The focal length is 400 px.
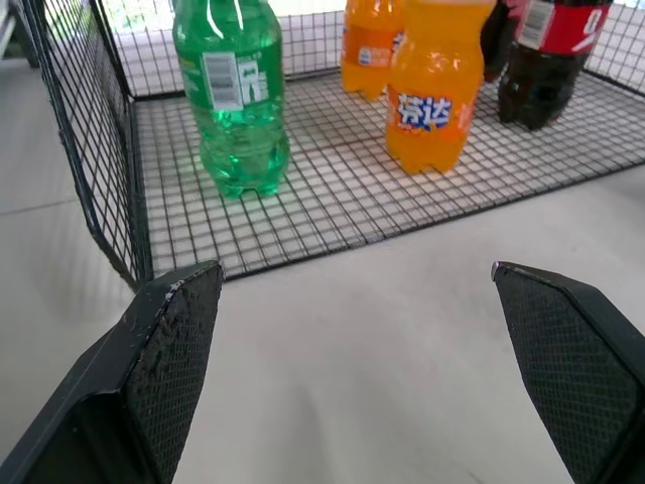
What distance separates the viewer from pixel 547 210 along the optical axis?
276mm

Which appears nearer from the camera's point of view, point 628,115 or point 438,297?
point 438,297

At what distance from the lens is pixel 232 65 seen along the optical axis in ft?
0.731

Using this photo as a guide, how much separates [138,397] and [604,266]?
26.7 centimetres

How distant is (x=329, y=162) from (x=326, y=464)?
0.722 feet

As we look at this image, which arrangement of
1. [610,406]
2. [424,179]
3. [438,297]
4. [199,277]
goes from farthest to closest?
[424,179] → [438,297] → [199,277] → [610,406]

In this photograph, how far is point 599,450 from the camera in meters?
0.064

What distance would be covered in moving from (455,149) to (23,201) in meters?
0.311

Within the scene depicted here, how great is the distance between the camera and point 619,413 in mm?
60

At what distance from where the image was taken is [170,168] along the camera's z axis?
310mm

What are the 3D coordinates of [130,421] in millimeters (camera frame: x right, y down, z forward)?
(-29, 27, 59)

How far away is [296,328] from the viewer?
207 mm

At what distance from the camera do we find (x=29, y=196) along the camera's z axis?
28.2cm

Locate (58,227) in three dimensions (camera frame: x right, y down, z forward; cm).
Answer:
(-17.4, -1.1, 26.0)

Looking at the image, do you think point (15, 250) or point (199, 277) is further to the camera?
point (15, 250)

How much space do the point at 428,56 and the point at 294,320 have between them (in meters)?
0.182

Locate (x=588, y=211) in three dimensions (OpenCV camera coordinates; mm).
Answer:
(186, -23, 276)

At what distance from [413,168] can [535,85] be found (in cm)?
13.2

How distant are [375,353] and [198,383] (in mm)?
128

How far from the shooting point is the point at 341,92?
40.6 cm

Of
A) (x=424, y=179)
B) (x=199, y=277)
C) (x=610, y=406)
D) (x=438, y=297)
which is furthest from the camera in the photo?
(x=424, y=179)

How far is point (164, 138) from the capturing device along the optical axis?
0.343 metres

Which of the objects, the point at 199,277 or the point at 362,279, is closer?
the point at 199,277
